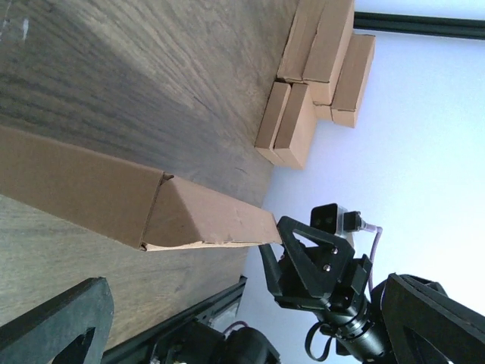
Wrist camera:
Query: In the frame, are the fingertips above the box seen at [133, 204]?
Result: No
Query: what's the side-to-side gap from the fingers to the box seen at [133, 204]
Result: Left by 1.7 inches
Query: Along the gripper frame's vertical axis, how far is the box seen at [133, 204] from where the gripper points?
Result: Up by 0.7 inches
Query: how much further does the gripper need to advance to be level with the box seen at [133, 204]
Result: Around 1.1 inches
